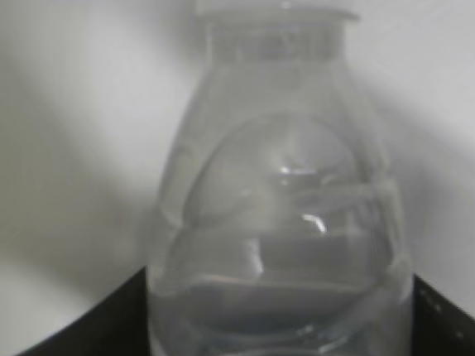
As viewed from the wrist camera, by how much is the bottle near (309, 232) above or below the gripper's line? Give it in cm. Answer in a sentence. In the end effector frame, the vertical misalignment between the approach axis and the bottle is 1.6 cm up.
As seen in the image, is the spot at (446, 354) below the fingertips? Yes.
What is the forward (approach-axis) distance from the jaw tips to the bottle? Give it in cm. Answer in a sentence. Looking down the gripper's axis, the fingertips are behind the bottle by 1.5 cm.
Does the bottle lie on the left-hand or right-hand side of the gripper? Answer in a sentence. The bottle lies to the gripper's right.
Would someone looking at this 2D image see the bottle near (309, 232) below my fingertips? No.
